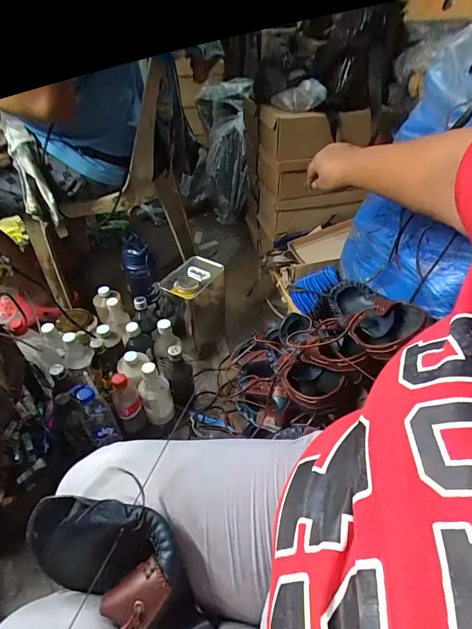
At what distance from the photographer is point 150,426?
86.0 centimetres

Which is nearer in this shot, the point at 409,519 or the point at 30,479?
the point at 409,519

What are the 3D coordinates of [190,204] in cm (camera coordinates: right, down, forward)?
(-18.9, -45.9, 153.4)

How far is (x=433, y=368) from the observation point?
7.23 inches

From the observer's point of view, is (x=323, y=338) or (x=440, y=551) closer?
(x=440, y=551)

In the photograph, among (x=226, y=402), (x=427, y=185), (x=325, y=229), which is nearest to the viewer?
(x=427, y=185)

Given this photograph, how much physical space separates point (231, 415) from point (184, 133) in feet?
2.683

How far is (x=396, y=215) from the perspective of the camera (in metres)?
0.696

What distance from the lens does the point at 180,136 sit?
3.532 feet

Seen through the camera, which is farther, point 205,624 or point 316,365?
point 316,365

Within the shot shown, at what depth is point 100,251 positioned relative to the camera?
1.478 m

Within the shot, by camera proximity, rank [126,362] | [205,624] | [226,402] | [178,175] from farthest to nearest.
[178,175]
[226,402]
[126,362]
[205,624]

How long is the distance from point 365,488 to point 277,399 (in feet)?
1.863

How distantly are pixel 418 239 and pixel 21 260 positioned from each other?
976mm

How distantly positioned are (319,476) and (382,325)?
0.476 meters

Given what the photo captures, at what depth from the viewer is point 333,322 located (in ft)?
2.334

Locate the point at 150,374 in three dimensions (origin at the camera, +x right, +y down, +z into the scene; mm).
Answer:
(-182, 129, 773)

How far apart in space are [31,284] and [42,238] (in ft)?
0.614

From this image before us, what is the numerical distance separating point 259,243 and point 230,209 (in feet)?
1.005

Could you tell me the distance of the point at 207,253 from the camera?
4.524 feet

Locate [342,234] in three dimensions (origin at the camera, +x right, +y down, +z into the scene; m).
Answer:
(0.329, -0.245, 1.126)

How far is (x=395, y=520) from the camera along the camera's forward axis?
0.157 m

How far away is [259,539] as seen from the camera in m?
0.320
